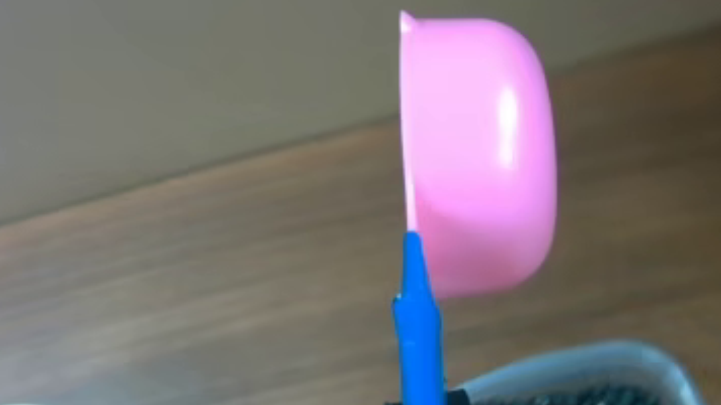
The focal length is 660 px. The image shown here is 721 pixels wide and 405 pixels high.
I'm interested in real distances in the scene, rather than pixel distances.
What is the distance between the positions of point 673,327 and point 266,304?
31.0 centimetres

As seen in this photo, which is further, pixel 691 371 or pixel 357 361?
pixel 357 361

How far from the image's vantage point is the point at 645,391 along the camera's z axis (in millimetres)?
380

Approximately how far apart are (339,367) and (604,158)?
0.275 metres

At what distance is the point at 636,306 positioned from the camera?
0.456 m

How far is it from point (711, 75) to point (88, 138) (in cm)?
55.0

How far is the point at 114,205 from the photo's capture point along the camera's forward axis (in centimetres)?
63.8

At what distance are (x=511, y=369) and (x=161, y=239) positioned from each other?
0.349 m

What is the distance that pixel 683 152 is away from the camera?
518 mm

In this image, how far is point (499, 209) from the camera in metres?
0.124

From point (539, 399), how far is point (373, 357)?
0.457 feet

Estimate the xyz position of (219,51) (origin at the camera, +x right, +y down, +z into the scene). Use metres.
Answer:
(-0.109, -0.120, 0.538)

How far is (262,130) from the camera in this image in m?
0.615

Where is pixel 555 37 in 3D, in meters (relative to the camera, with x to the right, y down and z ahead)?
(0.175, -0.147, 0.570)

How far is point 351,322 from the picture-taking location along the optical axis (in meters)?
0.508

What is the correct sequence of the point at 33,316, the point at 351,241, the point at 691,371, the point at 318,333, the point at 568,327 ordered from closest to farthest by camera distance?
1. the point at 691,371
2. the point at 568,327
3. the point at 318,333
4. the point at 351,241
5. the point at 33,316

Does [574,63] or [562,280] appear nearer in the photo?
[562,280]

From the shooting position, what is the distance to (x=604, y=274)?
477 millimetres

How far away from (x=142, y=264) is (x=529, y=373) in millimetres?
359

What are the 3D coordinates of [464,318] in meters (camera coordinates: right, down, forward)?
(0.079, 0.087, 0.485)

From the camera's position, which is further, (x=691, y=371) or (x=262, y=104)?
(x=262, y=104)

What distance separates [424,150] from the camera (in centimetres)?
12.6

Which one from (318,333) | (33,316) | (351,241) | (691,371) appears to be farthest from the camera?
(33,316)
